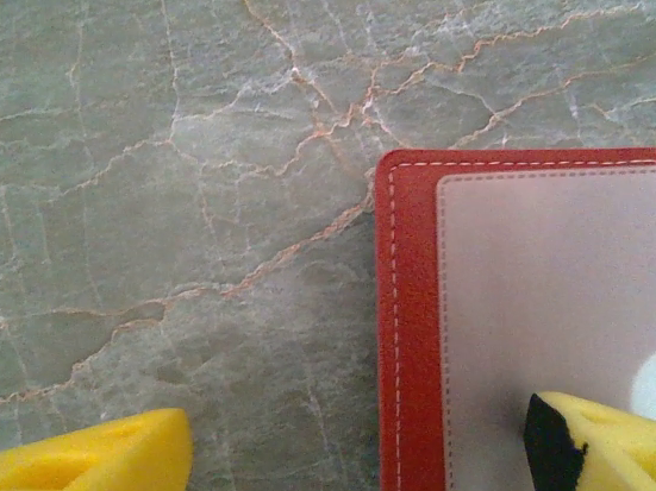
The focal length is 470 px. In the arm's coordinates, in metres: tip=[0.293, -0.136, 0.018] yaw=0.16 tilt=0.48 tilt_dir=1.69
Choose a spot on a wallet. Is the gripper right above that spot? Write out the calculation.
Wallet: pixel (574, 271)
Going straight down, the gripper lands at: (355, 406)
Error right in the image ≈ 0.045 m
Error up in the image ≈ 0.029 m
Image right, in the arm's axes = (cos(yaw), sin(yaw)) = (cos(0.16), sin(0.16)) = (0.987, 0.159)
Image up, in the arm's axes = (-sin(yaw), cos(yaw)) = (-0.159, 0.987)
Move = error right × image right + error up × image up = 0.045 × (0.987, 0.159) + 0.029 × (-0.159, 0.987) = (0.040, 0.036) m
Goal = tip + move = (0.293, -0.136) + (0.040, 0.036) = (0.333, -0.100) m
Distance to move = √(0.040² + 0.036²) = 0.054 m
Lined up (within 0.02 m)? 0.054 ≥ 0.02, so no
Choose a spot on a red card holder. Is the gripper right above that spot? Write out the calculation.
Red card holder: pixel (412, 452)
Going straight down, the gripper lands at: (355, 406)
Error right in the image ≈ 0.012 m
Error up in the image ≈ -0.008 m
Image right, in the arm's axes = (cos(yaw), sin(yaw)) = (cos(0.16), sin(0.16)) = (0.987, 0.159)
Image up, in the arm's axes = (-sin(yaw), cos(yaw)) = (-0.159, 0.987)
Move = error right × image right + error up × image up = 0.012 × (0.987, 0.159) + (-0.008) × (-0.159, 0.987) = (0.013, -0.006) m
Goal = tip + move = (0.293, -0.136) + (0.013, -0.006) = (0.306, -0.142) m
Distance to move = √(0.013² + (-0.006)²) = 0.014 m
Lined up (within 0.02 m)? 0.014 < 0.02, so yes
